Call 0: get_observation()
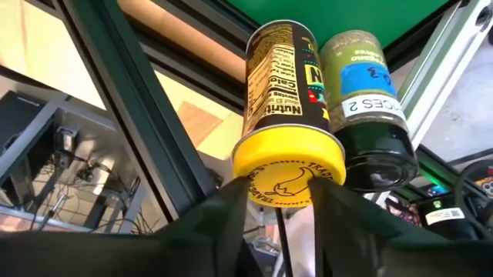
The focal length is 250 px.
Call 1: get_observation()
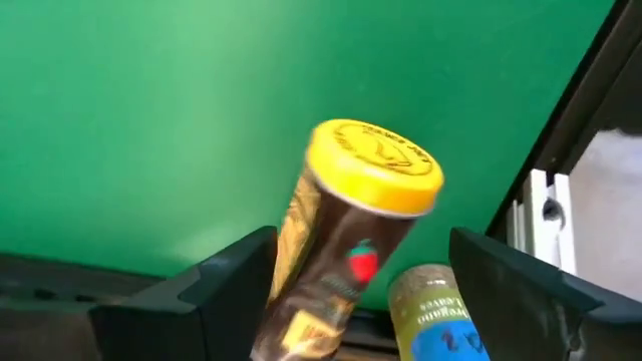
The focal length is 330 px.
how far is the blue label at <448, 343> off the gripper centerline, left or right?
right by 4.0 cm
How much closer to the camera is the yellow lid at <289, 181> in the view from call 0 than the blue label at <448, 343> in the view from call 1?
2.6 cm
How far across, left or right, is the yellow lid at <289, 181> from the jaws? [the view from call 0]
right by 0.7 cm
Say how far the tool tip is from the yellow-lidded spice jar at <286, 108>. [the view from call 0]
3.3 cm
